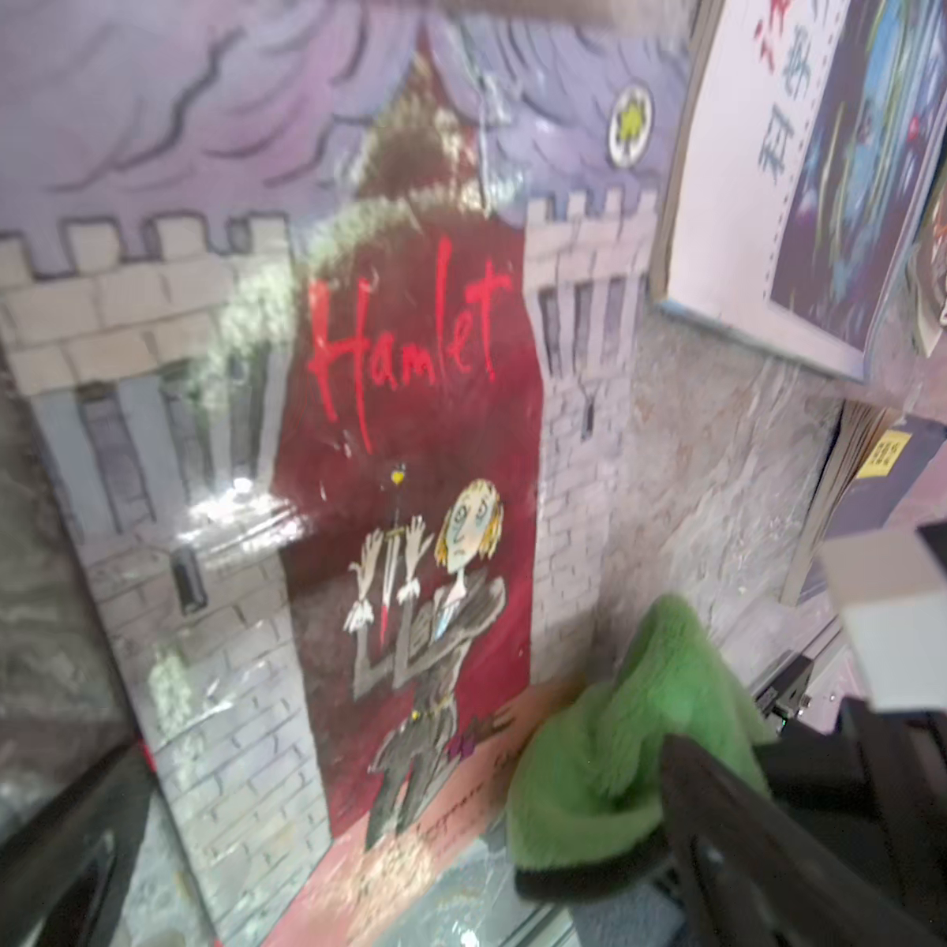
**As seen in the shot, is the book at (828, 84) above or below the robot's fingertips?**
above

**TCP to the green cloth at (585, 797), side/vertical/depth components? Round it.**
right by 2in, down by 3in, forward by 2in

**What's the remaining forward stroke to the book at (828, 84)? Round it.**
6in

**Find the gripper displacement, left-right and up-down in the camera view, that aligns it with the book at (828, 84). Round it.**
right by 6in, up by 5in

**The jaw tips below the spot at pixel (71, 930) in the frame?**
no

